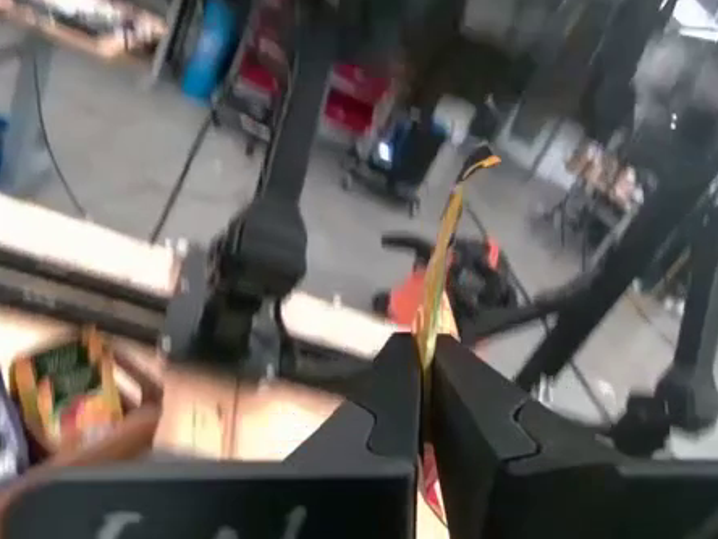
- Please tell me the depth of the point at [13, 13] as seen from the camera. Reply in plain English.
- 4.7 ft, roughly.
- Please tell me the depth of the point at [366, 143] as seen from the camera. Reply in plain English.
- 14.0 ft, roughly.
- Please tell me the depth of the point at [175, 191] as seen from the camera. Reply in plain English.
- 9.0 ft, roughly.
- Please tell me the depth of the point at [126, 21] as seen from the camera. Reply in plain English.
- 5.9 ft, roughly.
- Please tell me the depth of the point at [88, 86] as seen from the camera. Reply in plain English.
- 11.0 ft, roughly.
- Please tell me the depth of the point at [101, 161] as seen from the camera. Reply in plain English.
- 8.6 ft, roughly.
